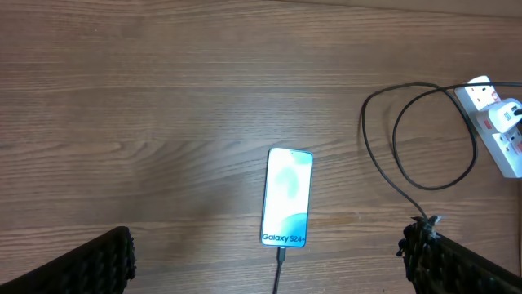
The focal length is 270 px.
Going 450 millimetres along the direction the fingers point: short of the phone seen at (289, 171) still? (yes/no)
No
Relative to where the hand is now, is the phone left or right? Tell me briefly.
Right!
